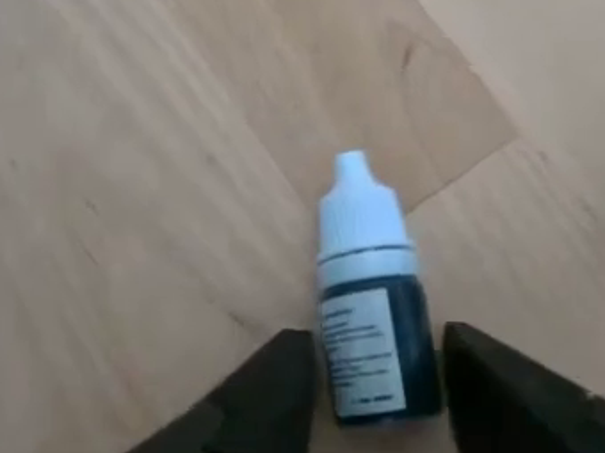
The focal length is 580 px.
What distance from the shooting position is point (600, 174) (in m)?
0.110

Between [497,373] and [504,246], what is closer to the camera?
[497,373]

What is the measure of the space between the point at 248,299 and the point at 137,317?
1.8cm

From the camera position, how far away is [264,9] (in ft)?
0.365

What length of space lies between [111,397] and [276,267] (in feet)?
0.112

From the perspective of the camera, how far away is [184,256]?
99 mm

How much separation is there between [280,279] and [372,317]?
1.8 centimetres

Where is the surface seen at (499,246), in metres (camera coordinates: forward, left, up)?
(0.105, -0.036, -0.004)

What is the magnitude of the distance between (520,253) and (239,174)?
0.175ft

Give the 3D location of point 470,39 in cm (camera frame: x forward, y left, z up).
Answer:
(11.4, -3.3, 3.7)

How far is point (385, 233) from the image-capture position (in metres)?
0.097

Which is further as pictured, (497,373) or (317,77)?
(317,77)

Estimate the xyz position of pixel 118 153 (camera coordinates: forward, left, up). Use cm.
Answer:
(10.2, 3.2, 1.3)

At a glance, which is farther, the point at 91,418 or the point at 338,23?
the point at 338,23

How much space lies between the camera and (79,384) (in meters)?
0.093

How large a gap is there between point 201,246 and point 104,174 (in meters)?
0.021

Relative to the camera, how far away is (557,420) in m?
0.066

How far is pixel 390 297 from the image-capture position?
0.303 ft

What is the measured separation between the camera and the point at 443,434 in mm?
97

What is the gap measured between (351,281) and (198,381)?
3.0 centimetres

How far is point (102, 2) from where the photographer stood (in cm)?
10.8
